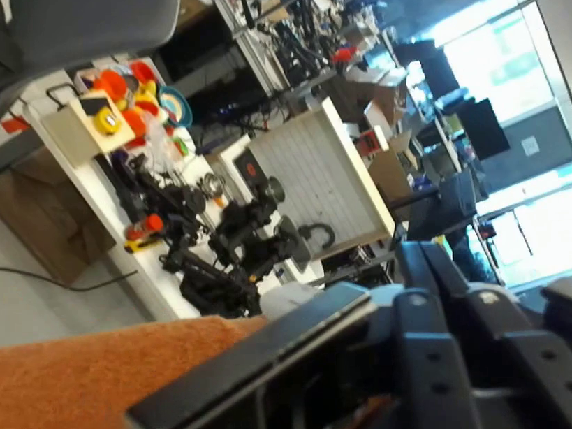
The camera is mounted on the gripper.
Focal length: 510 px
How far is pixel (248, 34) from me, looking through this camera? Measure in cm.
242 centimeters or so.
Of pixel (564, 1) and pixel (124, 152), which one is farther from the camera?
I think pixel (564, 1).
Work out which of pixel (494, 207) and pixel (153, 219) is closer to the camera.
Pixel (153, 219) is closer.
